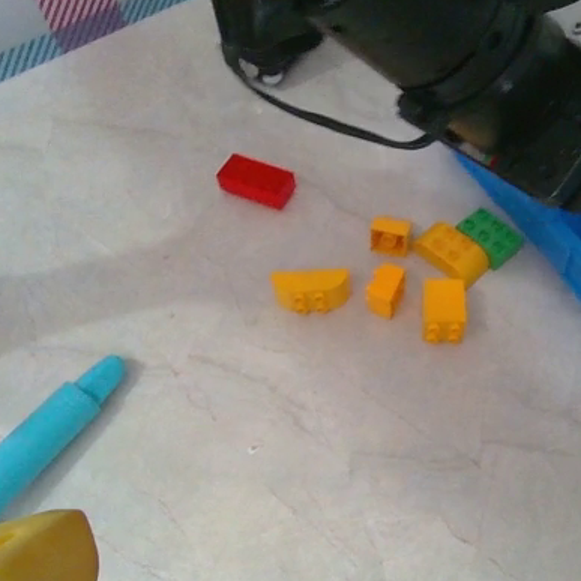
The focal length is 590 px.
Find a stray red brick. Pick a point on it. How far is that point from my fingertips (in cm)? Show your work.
Where the fingertips would meet: pixel (385, 541), depth ~ 9.3 cm
Stray red brick: pixel (255, 180), depth ~ 52.5 cm
Forward = object depth - fingertip depth = 52.5 - 9.3 = 43.2 cm
Right of the fingertips ~ -10.8 cm
Down from the fingertips ~ -15.8 cm
Total distance = sqrt(forward**2 + right**2 + down**2) = sqrt(43.2**2 + (-10.8)**2 + (-15.8)**2) = 47.2 cm
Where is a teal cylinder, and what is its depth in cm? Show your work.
Pixel: (15, 452)
Edges: (3, 440), (37, 478)
Apparent size = sqrt((37 - 3)**2 + (478 - 440)**2) = 51 px
Physical size ~ 3.4 cm
Depth = focal length * physical size / apparent size = 590 * 3.4 / 51 = 39.3 cm
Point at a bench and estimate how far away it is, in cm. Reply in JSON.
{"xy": [355, 452], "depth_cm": 42.5}
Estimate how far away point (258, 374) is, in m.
0.456
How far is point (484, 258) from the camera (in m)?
0.494
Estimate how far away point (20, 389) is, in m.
0.449
